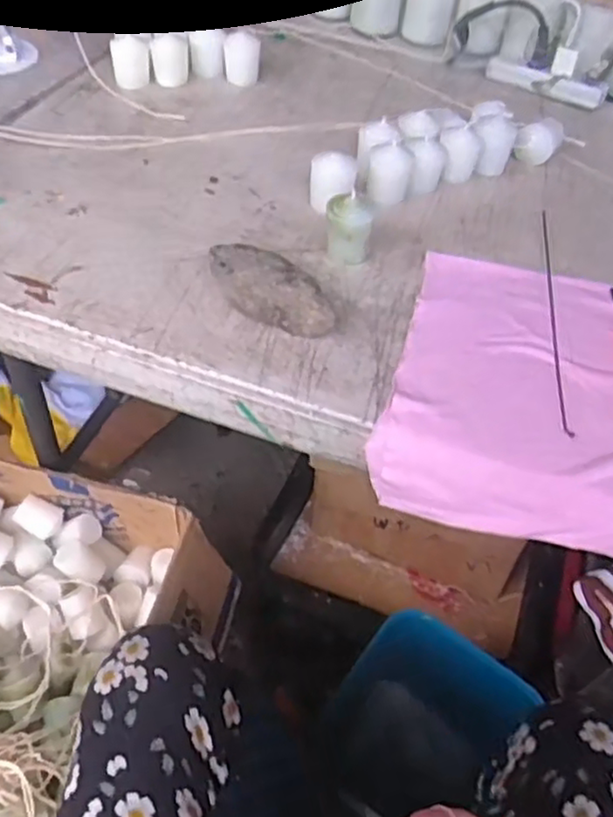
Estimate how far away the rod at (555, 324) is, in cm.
52.8
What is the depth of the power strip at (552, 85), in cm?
82.4
